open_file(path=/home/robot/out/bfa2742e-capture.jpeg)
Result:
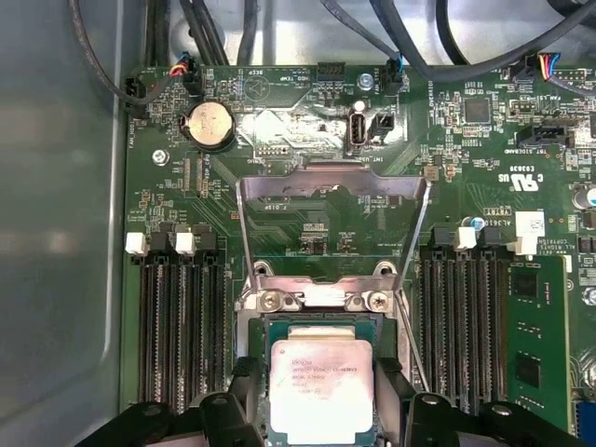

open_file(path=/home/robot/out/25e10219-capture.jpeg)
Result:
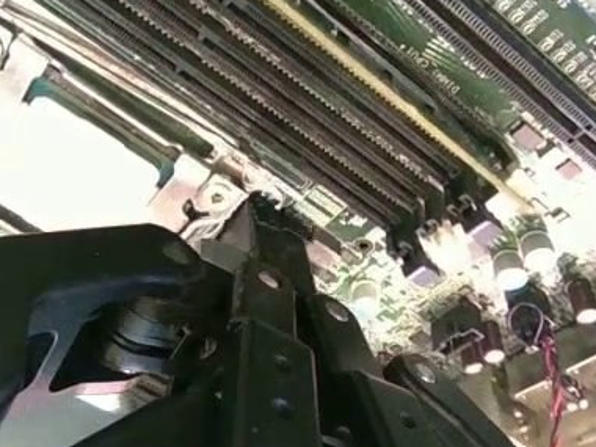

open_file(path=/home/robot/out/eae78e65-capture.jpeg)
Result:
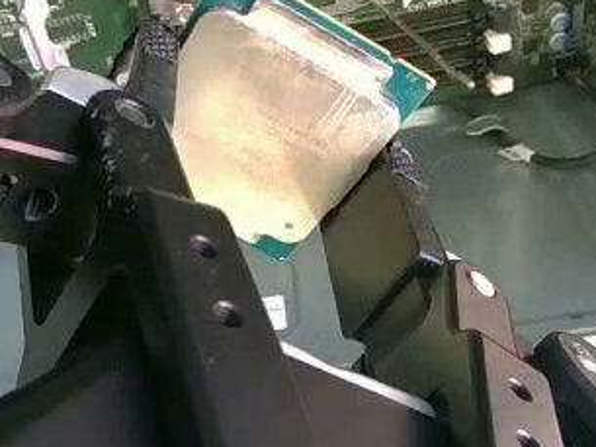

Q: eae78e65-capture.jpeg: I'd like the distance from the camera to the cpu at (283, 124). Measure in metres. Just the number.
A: 0.142
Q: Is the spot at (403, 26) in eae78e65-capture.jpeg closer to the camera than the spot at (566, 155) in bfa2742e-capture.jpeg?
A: No
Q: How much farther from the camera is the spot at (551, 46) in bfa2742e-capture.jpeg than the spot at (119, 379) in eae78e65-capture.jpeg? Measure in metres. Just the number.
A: 0.111
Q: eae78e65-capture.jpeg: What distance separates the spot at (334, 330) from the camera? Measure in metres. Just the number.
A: 0.262
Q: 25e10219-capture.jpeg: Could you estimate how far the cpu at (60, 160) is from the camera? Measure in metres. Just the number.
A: 0.163
